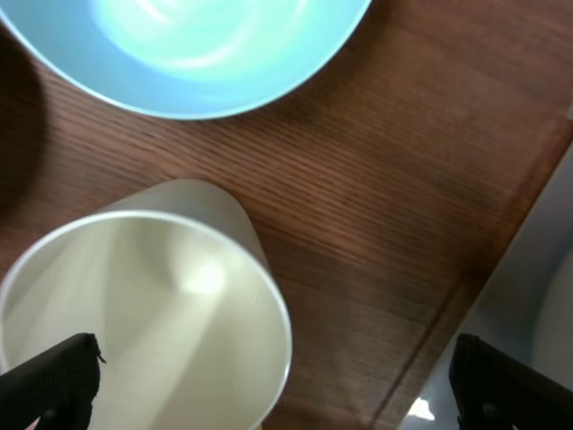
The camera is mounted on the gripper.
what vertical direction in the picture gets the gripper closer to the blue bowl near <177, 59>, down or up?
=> up
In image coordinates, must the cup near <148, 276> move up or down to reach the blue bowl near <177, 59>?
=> up
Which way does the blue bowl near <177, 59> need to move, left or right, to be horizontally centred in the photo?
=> right
